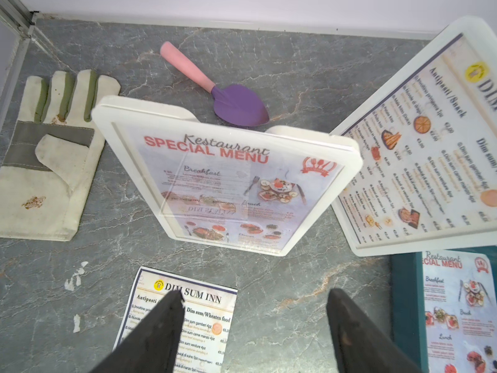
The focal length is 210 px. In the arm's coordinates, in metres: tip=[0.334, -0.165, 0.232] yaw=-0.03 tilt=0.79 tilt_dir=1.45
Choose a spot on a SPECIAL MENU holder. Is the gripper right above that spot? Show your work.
SPECIAL MENU holder: pixel (234, 188)
Where the gripper would land: (236, 270)
Gap right in the picture ≈ -0.008 m
Gap up in the picture ≈ 0.069 m
Picture right, in the arm's axes = (cos(yaw), sin(yaw)) = (cos(-0.03), sin(-0.03)) = (1.000, -0.030)
Picture up, in the arm's axes = (-sin(yaw), cos(yaw)) = (0.030, 1.000)
Move = gap right · picture right + gap up · picture up = -0.008 · (1.000, -0.030) + 0.069 · (0.030, 1.000) = (-0.006, 0.069) m
Target = tip + move = (0.334, -0.165) + (-0.006, 0.069) = (0.328, -0.096) m
Distance to move = √((-0.006)² + 0.069²) = 0.069 m
Lined up (within 0.02 m)? 0.069 ≥ 0.02, so no
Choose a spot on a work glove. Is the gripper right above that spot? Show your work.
Work glove: pixel (36, 204)
Where the gripper would land: (236, 270)
Gap right in the picture ≈ -0.294 m
Gap up in the picture ≈ 0.086 m
Picture right, in the arm's axes = (cos(yaw), sin(yaw)) = (cos(-0.03), sin(-0.03)) = (1.000, -0.030)
Picture up, in the arm's axes = (-sin(yaw), cos(yaw)) = (0.030, 1.000)
Move = gap right · picture right + gap up · picture up = -0.294 · (1.000, -0.030) + 0.086 · (0.030, 1.000) = (-0.291, 0.095) m
Target = tip + move = (0.334, -0.165) + (-0.291, 0.095) = (0.043, -0.070) m
Distance to move = √((-0.291)² + 0.095²) = 0.306 m
Lined up (within 0.02 m)? 0.306 ≥ 0.02, so no
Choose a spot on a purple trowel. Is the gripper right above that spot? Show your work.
Purple trowel: pixel (239, 106)
Where the gripper would land: (236, 270)
Gap right in the picture ≈ -0.001 m
Gap up in the picture ≈ 0.248 m
Picture right, in the arm's axes = (cos(yaw), sin(yaw)) = (cos(-0.03), sin(-0.03)) = (1.000, -0.030)
Picture up, in the arm's axes = (-sin(yaw), cos(yaw)) = (0.030, 1.000)
Move = gap right · picture right + gap up · picture up = -0.001 · (1.000, -0.030) + 0.248 · (0.030, 1.000) = (0.006, 0.248) m
Target = tip + move = (0.334, -0.165) + (0.006, 0.248) = (0.340, 0.083) m
Distance to move = √(0.006² + 0.248²) = 0.248 m
Lined up (within 0.02 m)? 0.248 ≥ 0.02, so no
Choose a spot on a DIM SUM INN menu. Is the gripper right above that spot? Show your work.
DIM SUM INN menu: pixel (450, 179)
Where the gripper would land: (236, 270)
Gap right in the picture ≈ 0.191 m
Gap up in the picture ≈ 0.082 m
Picture right, in the arm's axes = (cos(yaw), sin(yaw)) = (cos(-0.03), sin(-0.03)) = (1.000, -0.030)
Picture up, in the arm's axes = (-sin(yaw), cos(yaw)) = (0.030, 1.000)
Move = gap right · picture right + gap up · picture up = 0.191 · (1.000, -0.030) + 0.082 · (0.030, 1.000) = (0.193, 0.076) m
Target = tip + move = (0.334, -0.165) + (0.193, 0.076) = (0.527, -0.089) m
Distance to move = √(0.193² + 0.076²) = 0.207 m
Lined up (within 0.02 m)? 0.207 ≥ 0.02, so no
